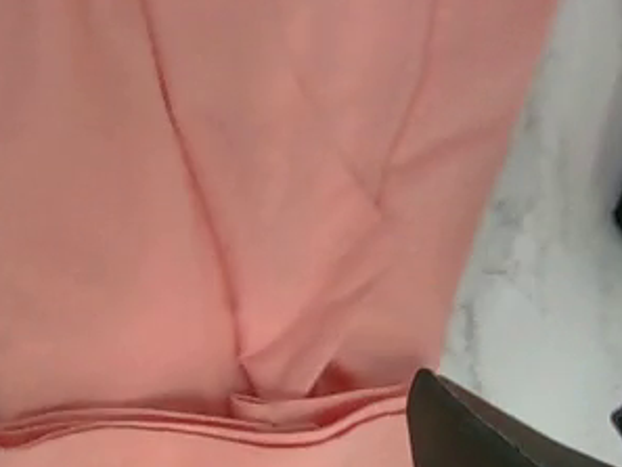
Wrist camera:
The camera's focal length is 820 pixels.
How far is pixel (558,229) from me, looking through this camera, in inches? 17.1 in
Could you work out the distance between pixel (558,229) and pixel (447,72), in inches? 4.4 in
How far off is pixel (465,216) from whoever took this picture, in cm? 39.4 cm
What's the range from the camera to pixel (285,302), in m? 0.338 m
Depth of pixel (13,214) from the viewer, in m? 0.271 m
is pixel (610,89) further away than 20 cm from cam Yep
